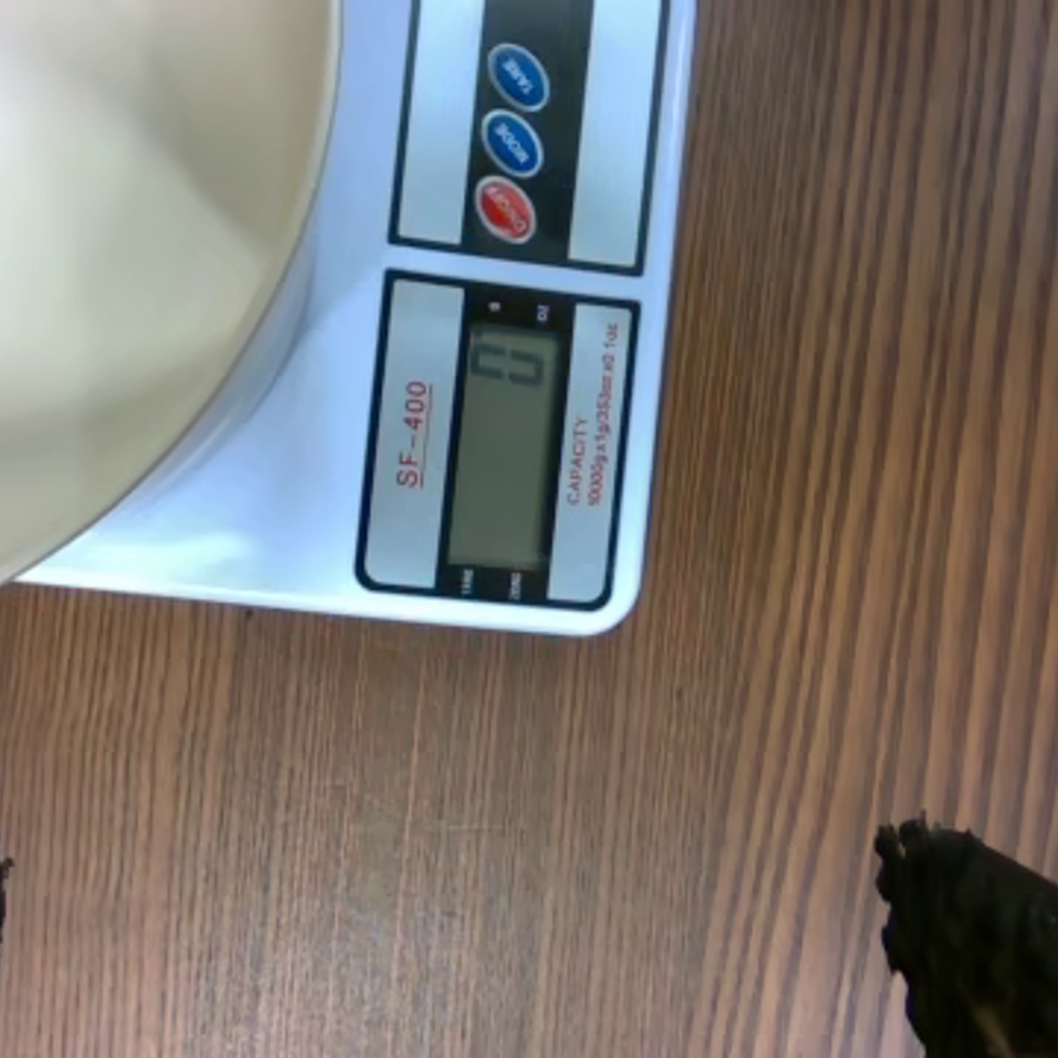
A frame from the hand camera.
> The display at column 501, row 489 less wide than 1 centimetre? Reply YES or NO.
NO.
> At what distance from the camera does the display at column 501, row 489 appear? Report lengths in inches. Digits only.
8.0
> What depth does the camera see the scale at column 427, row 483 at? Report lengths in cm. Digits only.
20.3
